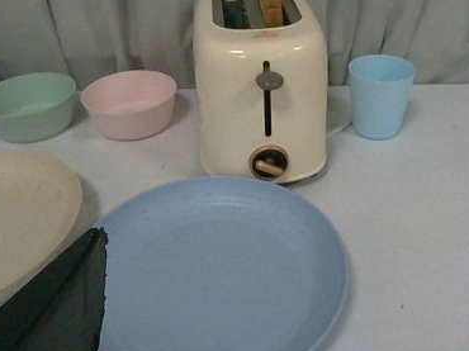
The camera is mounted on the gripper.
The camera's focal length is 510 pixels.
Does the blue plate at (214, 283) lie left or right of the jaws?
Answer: Left.
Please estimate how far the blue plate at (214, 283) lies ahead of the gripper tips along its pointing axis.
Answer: 216 millimetres.
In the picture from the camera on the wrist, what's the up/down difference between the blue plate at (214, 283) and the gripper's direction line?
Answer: Down by 257 millimetres.
